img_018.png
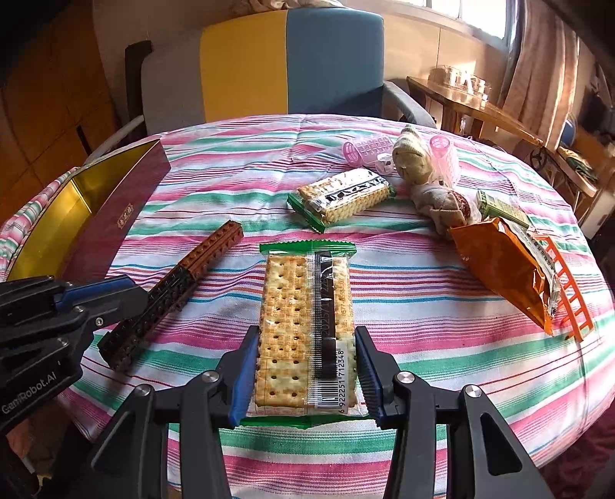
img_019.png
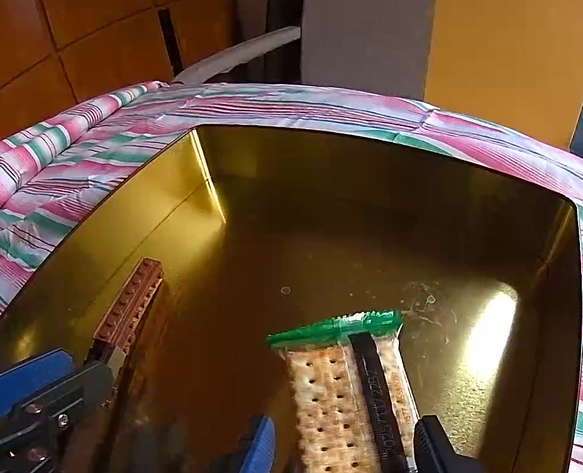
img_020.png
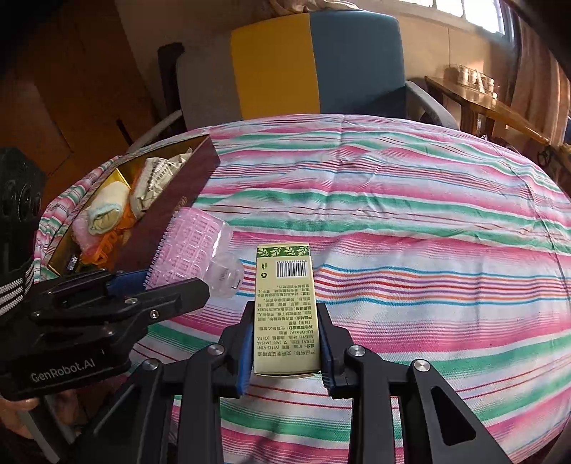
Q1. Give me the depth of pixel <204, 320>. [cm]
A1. 17.0 cm from the camera.

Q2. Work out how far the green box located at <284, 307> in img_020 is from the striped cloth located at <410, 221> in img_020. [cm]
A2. roughly 17.3 cm

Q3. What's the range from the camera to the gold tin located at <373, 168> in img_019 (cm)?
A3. I'd say 22.9 cm.

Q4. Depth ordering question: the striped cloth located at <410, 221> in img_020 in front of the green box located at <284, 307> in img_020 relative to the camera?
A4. No

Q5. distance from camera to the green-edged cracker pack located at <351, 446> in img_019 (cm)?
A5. I'd say 11.3 cm.

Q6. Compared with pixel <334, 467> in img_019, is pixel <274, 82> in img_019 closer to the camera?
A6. No

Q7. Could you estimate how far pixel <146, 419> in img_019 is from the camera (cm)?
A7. 16.3 cm.

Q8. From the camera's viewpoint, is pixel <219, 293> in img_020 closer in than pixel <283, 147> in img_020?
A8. Yes

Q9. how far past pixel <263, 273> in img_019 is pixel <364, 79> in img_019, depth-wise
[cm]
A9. Estimated 70.1 cm.

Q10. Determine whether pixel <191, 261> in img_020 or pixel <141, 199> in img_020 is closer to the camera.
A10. The closer one is pixel <191, 261> in img_020.

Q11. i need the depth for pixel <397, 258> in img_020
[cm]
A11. 17.6 cm.

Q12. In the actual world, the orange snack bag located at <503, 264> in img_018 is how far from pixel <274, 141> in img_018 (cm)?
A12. 33.5 cm or so.

